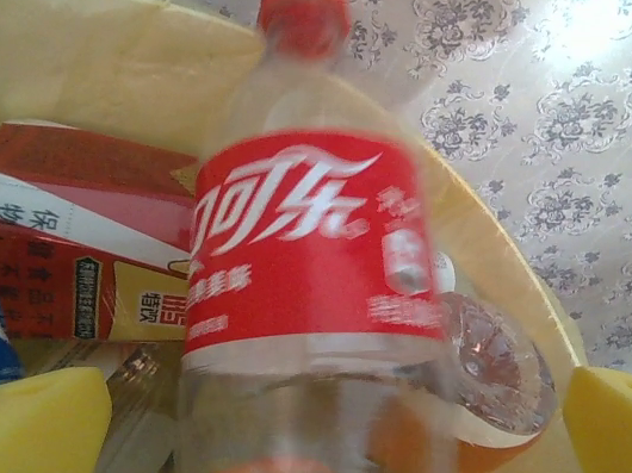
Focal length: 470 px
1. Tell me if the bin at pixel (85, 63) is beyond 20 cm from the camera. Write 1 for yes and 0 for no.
0
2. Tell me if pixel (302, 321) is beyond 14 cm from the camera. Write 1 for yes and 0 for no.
0
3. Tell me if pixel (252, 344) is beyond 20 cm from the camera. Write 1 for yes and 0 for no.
0
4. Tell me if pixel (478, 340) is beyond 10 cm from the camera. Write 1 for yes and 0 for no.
1
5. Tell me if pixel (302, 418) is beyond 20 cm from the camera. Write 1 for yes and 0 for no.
0
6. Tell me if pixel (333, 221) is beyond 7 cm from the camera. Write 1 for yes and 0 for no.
1
